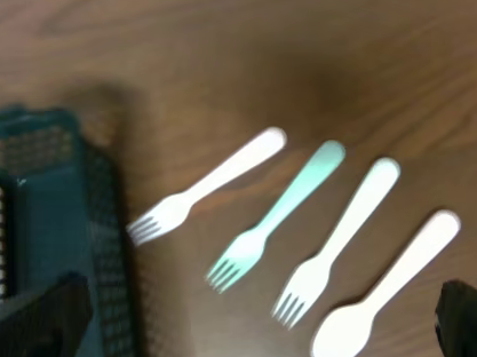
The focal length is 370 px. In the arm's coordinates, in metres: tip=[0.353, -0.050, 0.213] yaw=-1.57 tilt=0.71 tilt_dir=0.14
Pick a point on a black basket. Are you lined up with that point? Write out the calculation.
Black basket: pixel (18, 152)
Going straight down, the gripper lands at: (293, 283)
Error right in the picture ≈ -0.226 m
Error up in the picture ≈ 0.104 m
Picture right, in the arm's axes = (cos(yaw), sin(yaw)) = (cos(-1.57), sin(-1.57)) = (0.001, -1.000)
Picture up, in the arm's axes = (-sin(yaw), cos(yaw)) = (1.000, 0.001)
Move = error right · picture right + error up · picture up = -0.226 · (0.001, -1.000) + 0.104 · (1.000, 0.001) = (0.104, 0.226) m
Goal = tip + move = (0.353, -0.050) + (0.104, 0.226) = (0.457, 0.176) m
Length of the move = √(0.104² + 0.226²) = 0.249 m
Lined up (within 0.02 m)? 0.249 ≥ 0.02, so no
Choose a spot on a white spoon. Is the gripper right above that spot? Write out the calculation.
White spoon: pixel (344, 331)
Going straight down, the gripper lands at: (293, 283)
Error right in the picture ≈ 0.040 m
Error up in the picture ≈ -0.035 m
Picture right, in the arm's axes = (cos(yaw), sin(yaw)) = (cos(-1.57), sin(-1.57)) = (0.001, -1.000)
Picture up, in the arm's axes = (-sin(yaw), cos(yaw)) = (1.000, 0.001)
Move = error right · picture right + error up · picture up = 0.040 · (0.001, -1.000) + (-0.035) · (1.000, 0.001) = (-0.035, -0.040) m
Goal = tip + move = (0.353, -0.050) + (-0.035, -0.040) = (0.318, -0.090) m
Length of the move = √((-0.035)² + (-0.040)²) = 0.053 m
Lined up (within 0.02 m)? 0.053 ≥ 0.02, so no
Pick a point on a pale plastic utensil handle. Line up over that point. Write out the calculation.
Pale plastic utensil handle: pixel (265, 145)
Going straight down, the gripper lands at: (293, 283)
Error right in the picture ≈ -0.023 m
Error up in the picture ≈ 0.120 m
Picture right, in the arm's axes = (cos(yaw), sin(yaw)) = (cos(-1.57), sin(-1.57)) = (0.001, -1.000)
Picture up, in the arm's axes = (-sin(yaw), cos(yaw)) = (1.000, 0.001)
Move = error right · picture right + error up · picture up = -0.023 · (0.001, -1.000) + 0.120 · (1.000, 0.001) = (0.120, 0.023) m
Goal = tip + move = (0.353, -0.050) + (0.120, 0.023) = (0.473, -0.027) m
Length of the move = √(0.120² + 0.023²) = 0.122 m
Already lined up (within 0.02 m)? 0.122 ≥ 0.02, so no
